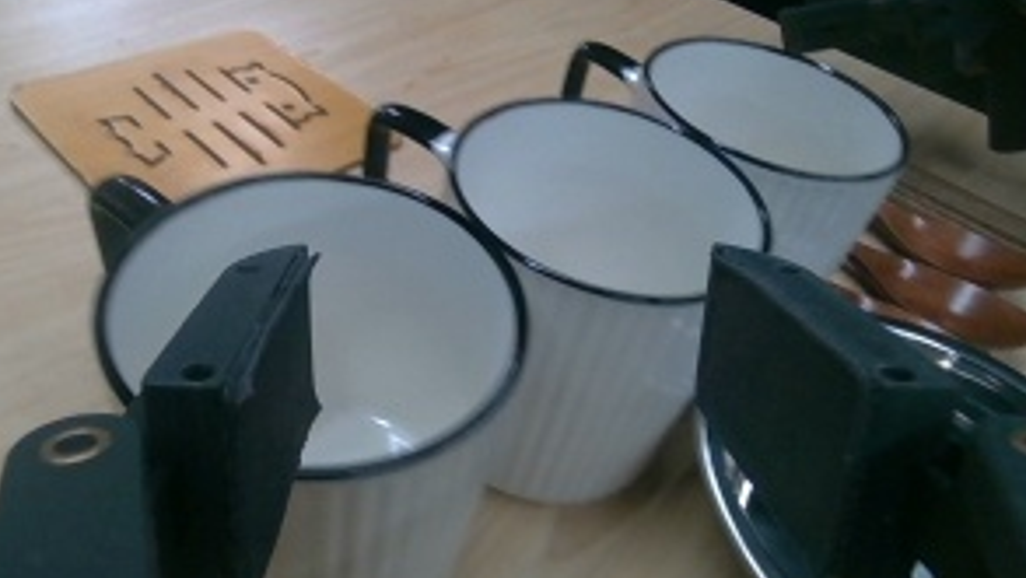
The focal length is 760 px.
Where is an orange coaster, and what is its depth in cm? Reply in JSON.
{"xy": [194, 113], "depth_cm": 36.8}
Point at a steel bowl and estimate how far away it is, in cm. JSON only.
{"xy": [737, 520], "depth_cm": 19.4}
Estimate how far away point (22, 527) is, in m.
0.06
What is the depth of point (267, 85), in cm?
39.4
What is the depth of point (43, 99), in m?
0.36
